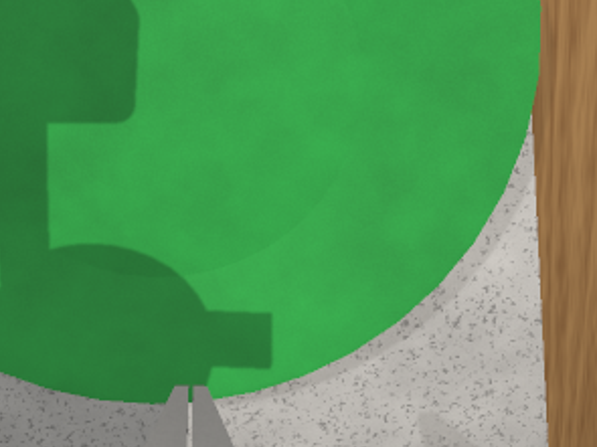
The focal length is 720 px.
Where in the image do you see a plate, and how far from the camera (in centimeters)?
[152, 51], 24.4 centimeters

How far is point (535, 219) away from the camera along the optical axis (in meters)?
0.309

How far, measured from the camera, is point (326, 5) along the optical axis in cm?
24.7

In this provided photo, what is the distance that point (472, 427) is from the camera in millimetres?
365

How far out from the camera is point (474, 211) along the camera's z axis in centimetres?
27.9

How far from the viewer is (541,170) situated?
0.980 ft
